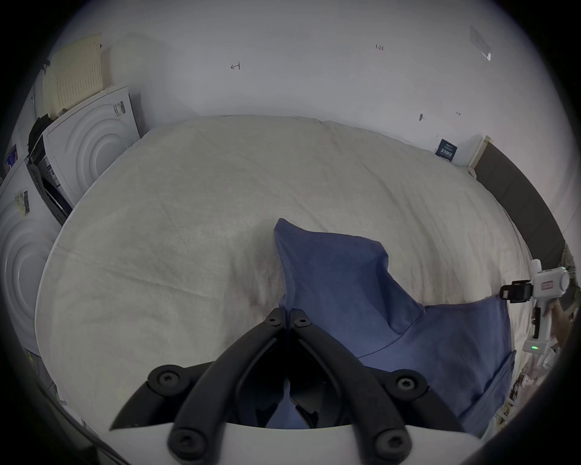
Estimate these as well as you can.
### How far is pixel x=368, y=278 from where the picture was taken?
21cm.

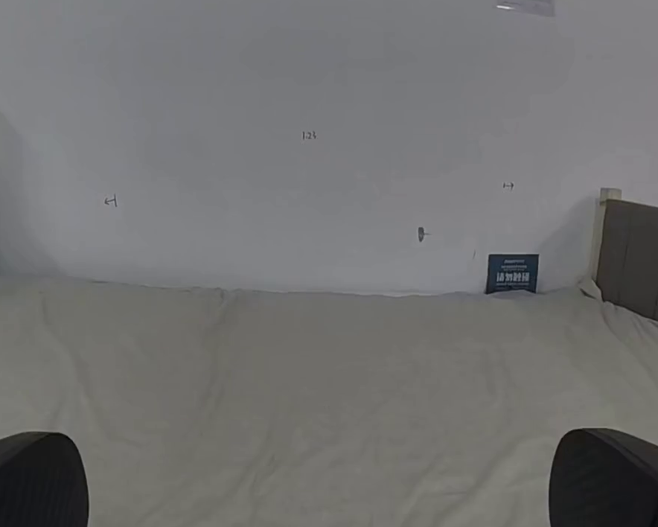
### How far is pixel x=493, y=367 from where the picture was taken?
77cm.

